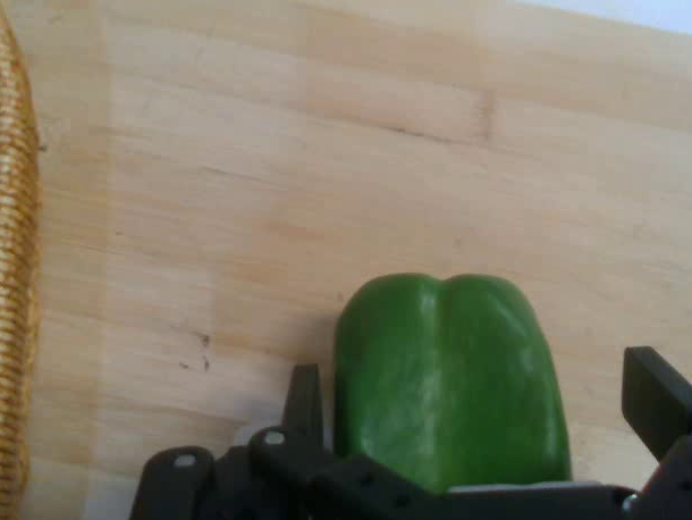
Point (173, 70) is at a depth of 0.265m.
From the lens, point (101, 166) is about 0.251m away.
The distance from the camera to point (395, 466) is 0.171m.
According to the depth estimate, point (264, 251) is 0.245m from the camera.
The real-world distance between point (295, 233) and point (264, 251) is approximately 0.013m.
